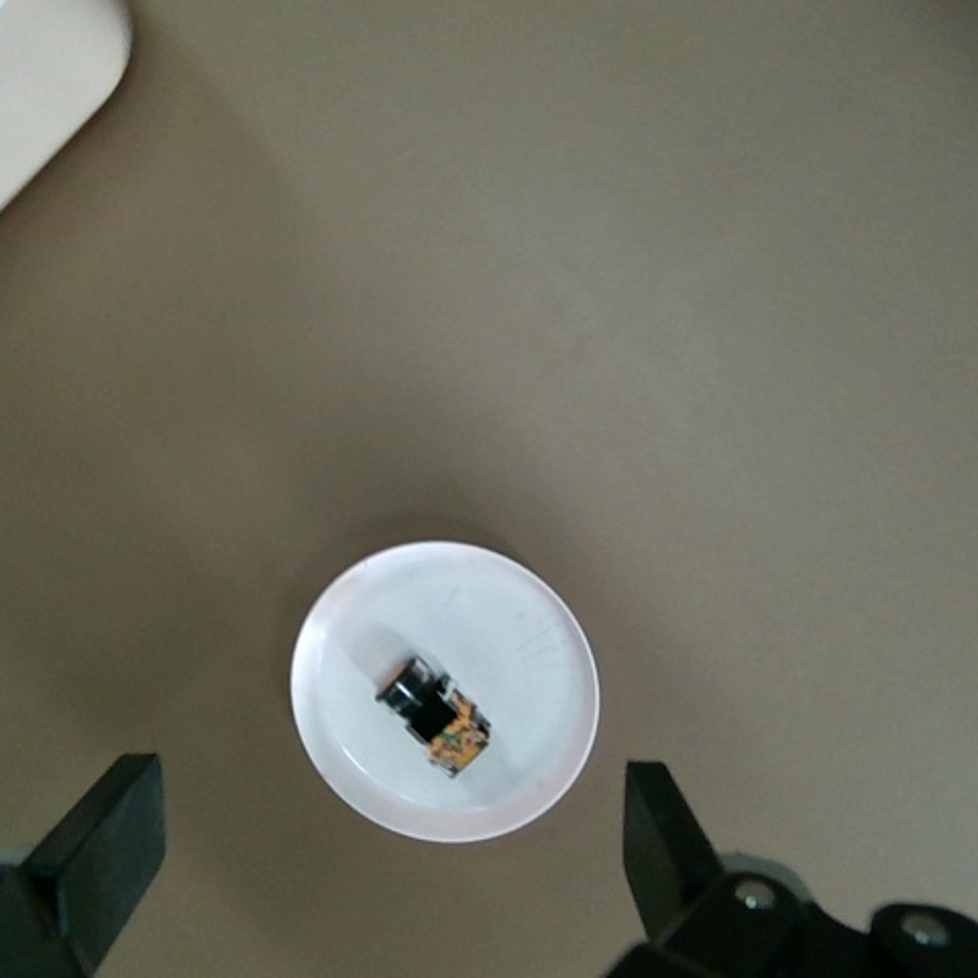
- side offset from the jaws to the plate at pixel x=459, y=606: 17 mm right
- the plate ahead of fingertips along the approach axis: 309 mm
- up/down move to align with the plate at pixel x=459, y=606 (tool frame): 45 mm down
